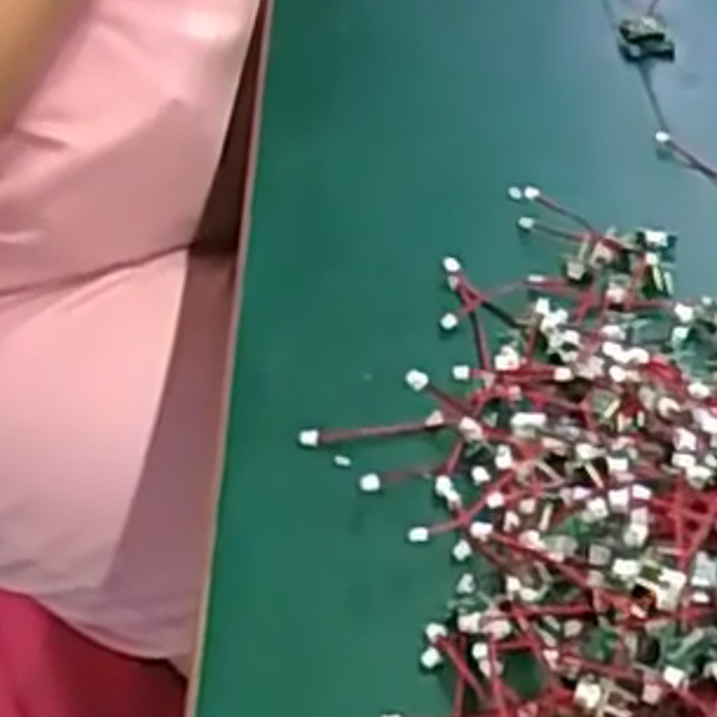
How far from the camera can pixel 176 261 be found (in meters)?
0.72

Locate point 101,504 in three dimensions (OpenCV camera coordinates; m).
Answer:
(-0.119, 0.067, 0.683)

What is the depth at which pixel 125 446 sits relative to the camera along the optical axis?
0.69 meters

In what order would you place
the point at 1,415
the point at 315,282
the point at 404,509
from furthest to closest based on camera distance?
the point at 1,415
the point at 315,282
the point at 404,509

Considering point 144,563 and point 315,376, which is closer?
point 315,376

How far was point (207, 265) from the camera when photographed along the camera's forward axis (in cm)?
73.3

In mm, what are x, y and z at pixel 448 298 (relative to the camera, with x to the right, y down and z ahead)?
(32, -21, 492)

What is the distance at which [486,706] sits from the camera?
1.202 ft

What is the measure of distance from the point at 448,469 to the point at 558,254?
0.11 m

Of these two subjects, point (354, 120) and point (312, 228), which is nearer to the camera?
point (312, 228)

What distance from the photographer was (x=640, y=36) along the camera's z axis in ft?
1.98

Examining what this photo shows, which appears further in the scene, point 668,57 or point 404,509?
point 668,57

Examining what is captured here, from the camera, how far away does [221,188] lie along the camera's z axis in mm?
709

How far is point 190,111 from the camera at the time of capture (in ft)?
2.27

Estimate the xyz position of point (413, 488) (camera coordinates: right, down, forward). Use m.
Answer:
(0.017, 0.039, 0.435)

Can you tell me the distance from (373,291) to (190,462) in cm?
24.2

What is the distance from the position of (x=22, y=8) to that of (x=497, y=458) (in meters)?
0.34

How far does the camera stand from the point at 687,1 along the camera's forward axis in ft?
2.13

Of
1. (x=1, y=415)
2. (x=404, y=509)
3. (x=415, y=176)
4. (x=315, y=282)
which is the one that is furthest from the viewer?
(x=1, y=415)

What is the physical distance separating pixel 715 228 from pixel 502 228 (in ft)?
0.27

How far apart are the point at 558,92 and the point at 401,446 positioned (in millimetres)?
223

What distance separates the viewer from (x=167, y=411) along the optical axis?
0.72 m

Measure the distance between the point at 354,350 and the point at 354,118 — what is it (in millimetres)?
168
